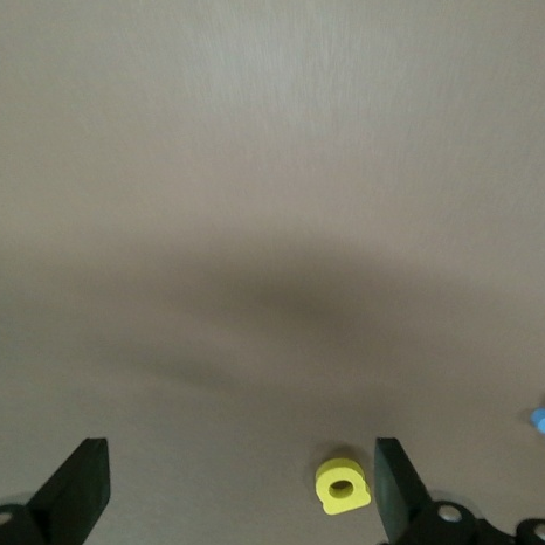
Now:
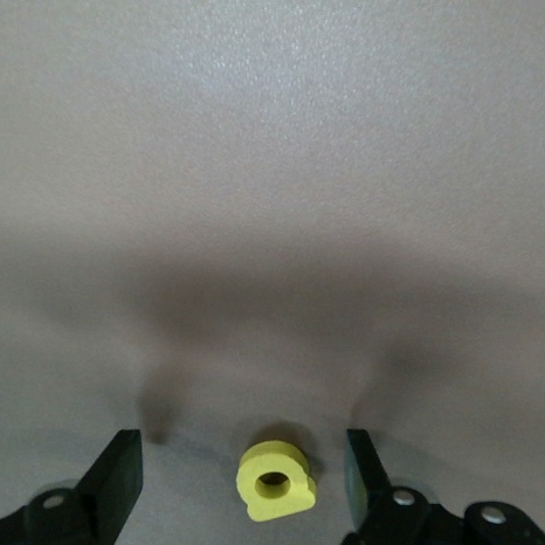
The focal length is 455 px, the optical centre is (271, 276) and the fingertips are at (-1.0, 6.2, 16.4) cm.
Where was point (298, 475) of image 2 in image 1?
[359, 482]
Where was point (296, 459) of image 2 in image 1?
[357, 470]
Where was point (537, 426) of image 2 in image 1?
[523, 443]
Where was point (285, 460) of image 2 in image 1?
[350, 471]
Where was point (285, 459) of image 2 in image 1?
[350, 470]
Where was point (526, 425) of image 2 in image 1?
[515, 442]
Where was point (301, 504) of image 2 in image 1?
[360, 502]
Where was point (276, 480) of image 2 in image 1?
[343, 485]
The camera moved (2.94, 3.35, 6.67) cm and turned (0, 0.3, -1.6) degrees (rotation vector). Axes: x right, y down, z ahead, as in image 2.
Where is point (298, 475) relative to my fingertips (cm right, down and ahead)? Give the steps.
In image 1: (359, 482)
Lens distortion: small
With the camera's turn undone = (359, 482) rotated by (0, -0.3, 1.6) degrees = (351, 484)
Parallax in x = 351 − 298 = 53 px
Pixels from centre = 351 − 271 = 80 px
Depth = (focal length × move right − pixels from centre × move ahead) / parallax = (455 × 2.94 − 80 × 6.67) / 53 = (1337.7 − 533.6) / 53 = 804.1 / 53 = 15.2 cm
Right of the camera = (x − centre x) × depth / focal length = (298 − 271) × 15.2 / 455 = 0.9 cm
Down from the camera = (y − centre y) × depth / focal length = (475 − 276) × 15.2 / 455 = 6.6 cm
From the fingertips = (right, down, depth) − fingertips = (0.9, 6.6, 15.2) − (-1.0, 6.2, 16.4) = (1.9, 0.4, -1.2) cm
Between the fingers? yes
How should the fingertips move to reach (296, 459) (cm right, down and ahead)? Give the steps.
In image 1: (357, 470)
Lens distortion: small
With the camera's turn undone = (357, 470) rotated by (0, -0.3, 1.6) degrees = (349, 472)
Parallax in x = 349 − 296 = 53 px
Pixels from centre = 349 − 271 = 78 px
Depth = (focal length × move right − pixels from centre × move ahead) / parallax = (455 × 2.94 − 78 × 6.67) / 53 = (1337.7 − 520.26) / 53 = 817.44 / 53 = 15.4 cm
Right of the camera = (x − centre x) × depth / focal length = (296 − 271) × 15.4 / 455 = 0.8 cm
Down from the camera = (y − centre y) × depth / focal length = (459 − 276) × 15.4 / 455 = 6.2 cm
From the fingertips = (right, down, depth) − fingertips = (0.8, 6.2, 15.4) − (-1.0, 6.2, 16.4) = (1.8, 0.0, -1.0) cm
Between the fingers? yes
